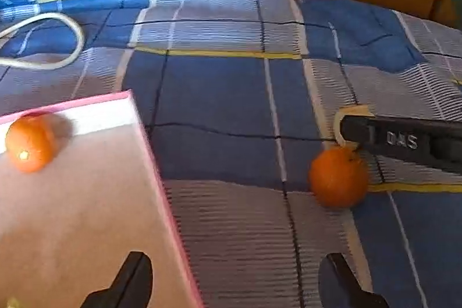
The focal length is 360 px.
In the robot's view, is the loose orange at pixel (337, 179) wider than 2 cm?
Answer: yes
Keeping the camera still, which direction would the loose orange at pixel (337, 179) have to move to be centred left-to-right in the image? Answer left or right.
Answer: left
